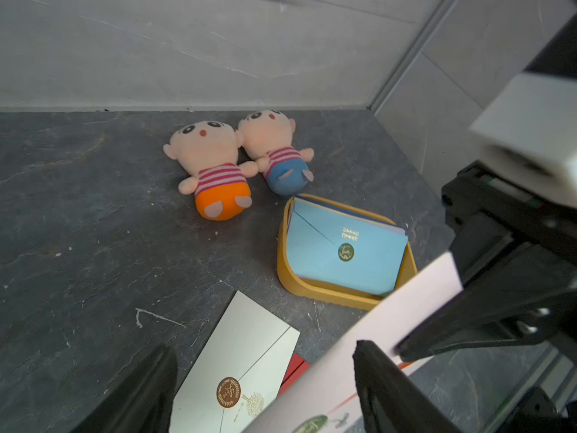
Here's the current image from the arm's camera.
Q: To get to the mustard storage box at pixel 322,291, must the brown round seal move right or left in the picture?
A: right
Q: quick one: does the brown round seal move right or left to get to the light blue envelope?
A: right
Q: Does the light blue envelope span more than 6.1 in in width?
A: no
Q: In the image, is the mustard storage box at pixel 322,291 down or up with respect to the brown round seal?
A: up
